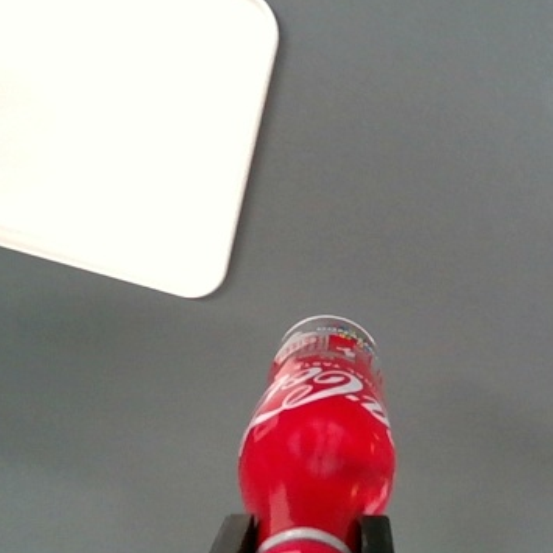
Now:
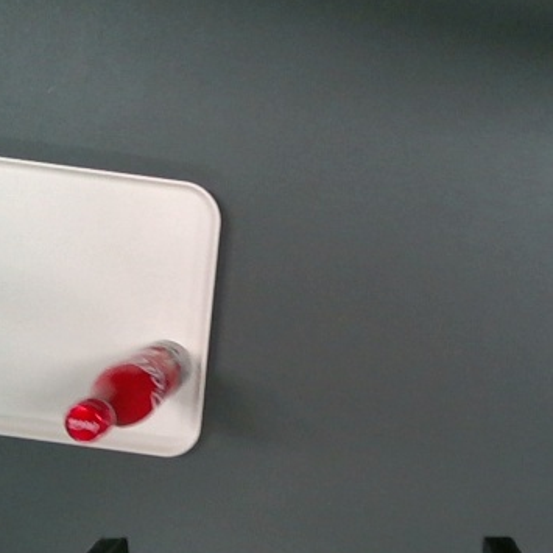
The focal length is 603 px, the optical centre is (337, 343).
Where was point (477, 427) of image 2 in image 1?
[518, 313]
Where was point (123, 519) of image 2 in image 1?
[133, 358]
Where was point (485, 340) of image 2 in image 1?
[545, 218]
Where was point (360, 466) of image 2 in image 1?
[388, 337]
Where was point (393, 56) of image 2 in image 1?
out of view
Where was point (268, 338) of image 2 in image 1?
[311, 183]
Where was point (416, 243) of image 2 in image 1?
[490, 97]
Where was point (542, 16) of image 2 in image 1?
out of view
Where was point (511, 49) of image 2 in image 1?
out of view
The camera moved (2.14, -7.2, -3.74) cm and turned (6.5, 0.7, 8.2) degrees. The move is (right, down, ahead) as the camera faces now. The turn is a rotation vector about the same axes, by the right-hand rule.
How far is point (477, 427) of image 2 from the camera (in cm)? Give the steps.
In image 1: (518, 313)
Lens distortion: small
Corrected for the turn = (518, 313) rotated by (-6.5, -0.7, -8.2) degrees = (509, 356)
Disparity in y = 356 − 427 = -71 px
Pixels from centre = 356 − 343 = 13 px
Depth = (focal length × move down − pixels from centre × move ahead) / disparity = (603 × (-7.2) − 13 × (-3.74)) / (-71) = (-4341.6 − (-48.62)) / (-71) = -4292.98 / (-71) = 60.5 cm
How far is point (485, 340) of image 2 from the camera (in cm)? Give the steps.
In image 1: (545, 218)
Lens distortion: small
Corrected for the turn = (545, 218) rotated by (-6.5, -0.7, -8.2) degrees = (518, 261)
Disparity in y = 261 − 340 = -79 px
Pixels from centre = 261 − 343 = -82 px
Depth = (focal length × move down − pixels from centre × move ahead) / disparity = (603 × (-7.2) − (-82) × (-3.74)) / (-79) = (-4341.6 − 306.68) / (-79) = -4648.28 / (-79) = 58.8 cm
